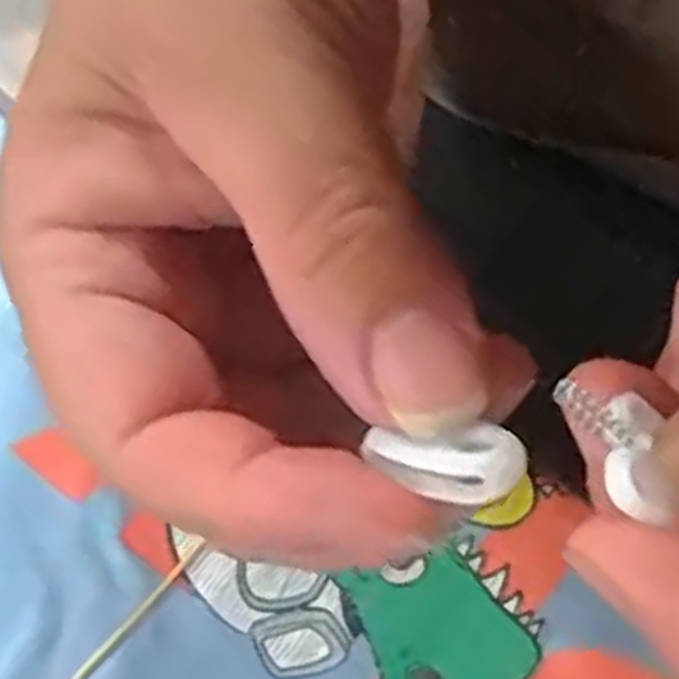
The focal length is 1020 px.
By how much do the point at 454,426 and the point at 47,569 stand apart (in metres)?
0.116

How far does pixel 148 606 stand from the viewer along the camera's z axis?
0.207m

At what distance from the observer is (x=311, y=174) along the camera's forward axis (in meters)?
0.134

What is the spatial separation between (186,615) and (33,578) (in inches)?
1.24

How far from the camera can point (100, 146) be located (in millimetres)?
150

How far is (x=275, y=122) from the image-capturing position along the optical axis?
0.136m

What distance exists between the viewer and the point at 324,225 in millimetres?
133

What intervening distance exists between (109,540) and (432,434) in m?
0.107

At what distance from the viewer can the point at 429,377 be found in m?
0.131

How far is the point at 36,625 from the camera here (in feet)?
0.677

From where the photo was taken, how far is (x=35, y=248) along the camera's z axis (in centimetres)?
14.8

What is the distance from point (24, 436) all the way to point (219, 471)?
4.14 inches

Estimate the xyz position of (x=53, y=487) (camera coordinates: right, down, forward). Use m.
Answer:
(-0.059, 0.032, 0.219)

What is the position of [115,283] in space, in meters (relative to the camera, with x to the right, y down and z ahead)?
(-0.030, -0.007, 0.146)

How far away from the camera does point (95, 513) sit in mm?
217

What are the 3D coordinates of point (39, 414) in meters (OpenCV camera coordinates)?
(-0.063, 0.017, 0.228)

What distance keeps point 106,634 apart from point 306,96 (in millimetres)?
121
